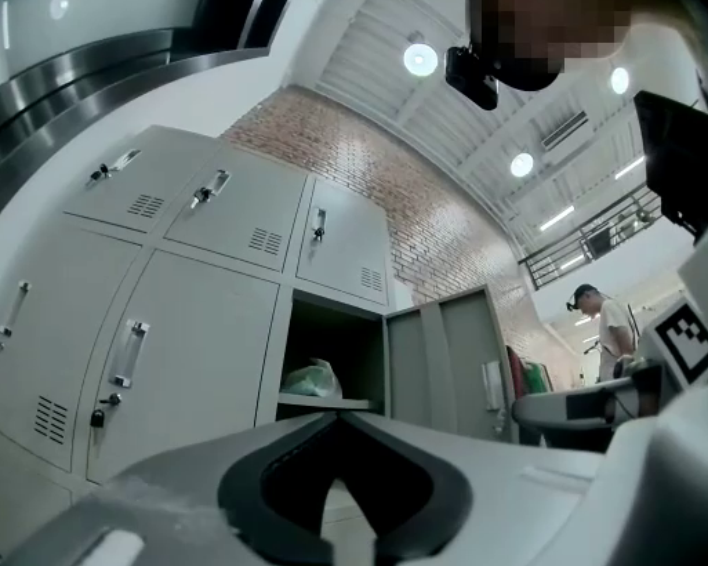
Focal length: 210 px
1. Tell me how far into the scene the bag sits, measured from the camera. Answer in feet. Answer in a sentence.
It's about 1.4 ft away.
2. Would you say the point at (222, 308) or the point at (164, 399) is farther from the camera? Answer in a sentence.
The point at (222, 308), it's more distant.
